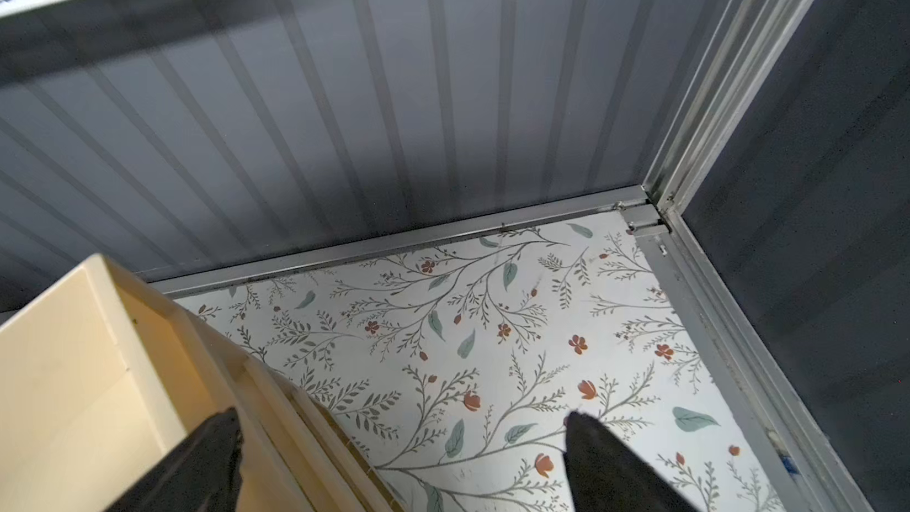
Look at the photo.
**Question:** How far must the arm move sideways so the gripper is aligned with the beige organizer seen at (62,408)? Use a full sentence.
**Answer:** Taken left-right from the claw, the beige organizer is located 6.2 in to the left.

